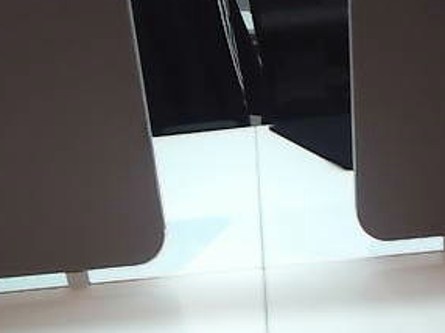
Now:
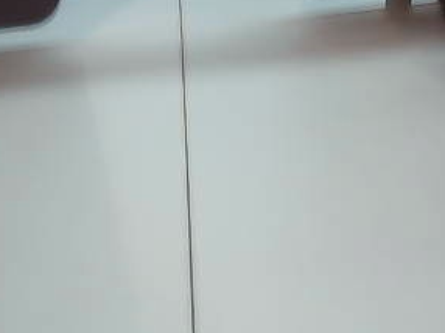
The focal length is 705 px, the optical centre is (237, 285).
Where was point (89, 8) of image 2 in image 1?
[183, 240]
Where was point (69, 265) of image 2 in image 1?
out of view
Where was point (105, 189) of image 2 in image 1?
out of view
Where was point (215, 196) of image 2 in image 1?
out of view
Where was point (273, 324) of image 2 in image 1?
out of view
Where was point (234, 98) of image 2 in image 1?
out of view
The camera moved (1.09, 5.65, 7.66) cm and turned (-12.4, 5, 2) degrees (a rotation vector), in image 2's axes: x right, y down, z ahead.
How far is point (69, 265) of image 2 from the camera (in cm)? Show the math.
In image 1: out of view, so can't triangulate
Estimated depth ≈ 36.5 cm
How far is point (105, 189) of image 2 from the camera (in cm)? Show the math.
In image 1: out of view, so can't triangulate
Estimated depth ≈ 42.7 cm
